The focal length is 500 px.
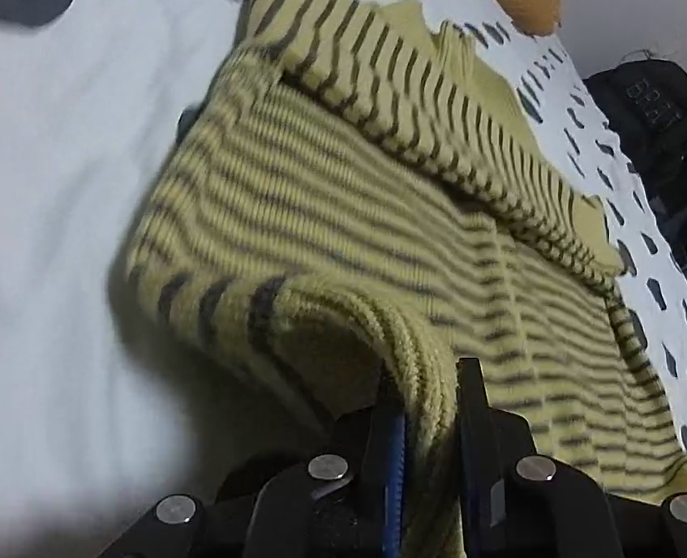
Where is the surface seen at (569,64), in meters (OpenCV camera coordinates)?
(0.697, -0.676, 1.362)

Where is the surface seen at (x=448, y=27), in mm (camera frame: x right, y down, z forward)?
(119, -301, 541)

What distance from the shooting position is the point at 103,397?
0.506 feet

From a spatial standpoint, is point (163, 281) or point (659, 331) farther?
point (659, 331)

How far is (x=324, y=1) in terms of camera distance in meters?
0.355

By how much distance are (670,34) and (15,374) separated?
252.6cm

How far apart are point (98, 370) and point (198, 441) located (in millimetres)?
43

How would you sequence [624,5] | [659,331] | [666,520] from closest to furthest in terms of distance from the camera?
[666,520]
[659,331]
[624,5]

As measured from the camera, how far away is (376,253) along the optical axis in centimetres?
28.1

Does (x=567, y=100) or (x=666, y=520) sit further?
(x=567, y=100)

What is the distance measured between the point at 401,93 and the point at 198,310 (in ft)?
0.908

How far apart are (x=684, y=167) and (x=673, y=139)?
0.172 m

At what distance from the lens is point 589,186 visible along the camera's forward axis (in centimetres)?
77.6

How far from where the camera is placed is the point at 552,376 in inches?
13.03

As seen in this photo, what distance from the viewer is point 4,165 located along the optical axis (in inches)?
6.18

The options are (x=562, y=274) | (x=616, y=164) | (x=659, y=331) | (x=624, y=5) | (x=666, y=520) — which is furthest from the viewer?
(x=624, y=5)

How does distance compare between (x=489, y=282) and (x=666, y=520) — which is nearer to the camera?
(x=666, y=520)

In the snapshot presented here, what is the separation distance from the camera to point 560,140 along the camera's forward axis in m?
0.769

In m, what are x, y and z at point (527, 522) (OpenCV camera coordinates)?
(0.027, 0.038, 0.068)

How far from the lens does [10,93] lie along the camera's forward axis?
0.547ft

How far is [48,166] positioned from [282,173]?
12.1cm

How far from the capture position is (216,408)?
0.182 metres

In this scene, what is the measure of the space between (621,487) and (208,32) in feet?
1.427
